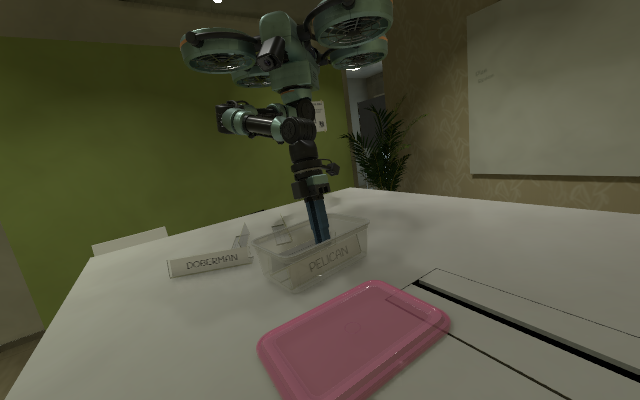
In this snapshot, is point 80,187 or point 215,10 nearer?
point 80,187

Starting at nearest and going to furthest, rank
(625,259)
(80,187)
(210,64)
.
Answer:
(625,259), (210,64), (80,187)

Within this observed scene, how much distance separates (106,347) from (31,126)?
195.1 cm

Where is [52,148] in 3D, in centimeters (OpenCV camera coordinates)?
(-168.6, -32.5, 166.8)

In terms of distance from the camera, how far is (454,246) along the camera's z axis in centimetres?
61.8

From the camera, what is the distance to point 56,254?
172.7 cm

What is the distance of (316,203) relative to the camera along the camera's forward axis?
1.836 ft

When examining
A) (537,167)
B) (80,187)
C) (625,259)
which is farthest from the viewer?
(537,167)

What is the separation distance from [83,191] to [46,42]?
0.918 meters

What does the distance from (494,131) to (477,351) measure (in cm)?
256.0

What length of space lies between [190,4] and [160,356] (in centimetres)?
324.7

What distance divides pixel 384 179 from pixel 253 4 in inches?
89.90

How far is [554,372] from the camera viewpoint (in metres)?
0.289

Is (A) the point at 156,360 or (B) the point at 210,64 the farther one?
(B) the point at 210,64

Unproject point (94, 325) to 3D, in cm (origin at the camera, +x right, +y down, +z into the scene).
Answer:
(-43.2, 24.1, 50.7)

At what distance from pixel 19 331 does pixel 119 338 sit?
2965 millimetres

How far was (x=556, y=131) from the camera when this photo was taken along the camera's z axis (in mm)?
2005

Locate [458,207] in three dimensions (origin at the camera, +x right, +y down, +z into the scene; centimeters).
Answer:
(47.0, 2.5, 89.8)

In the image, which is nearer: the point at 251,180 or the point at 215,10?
the point at 251,180

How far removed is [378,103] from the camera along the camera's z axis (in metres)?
5.633

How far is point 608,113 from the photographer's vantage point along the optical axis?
1766 millimetres

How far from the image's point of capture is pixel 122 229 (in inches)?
75.06

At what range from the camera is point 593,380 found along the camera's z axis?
27.5cm
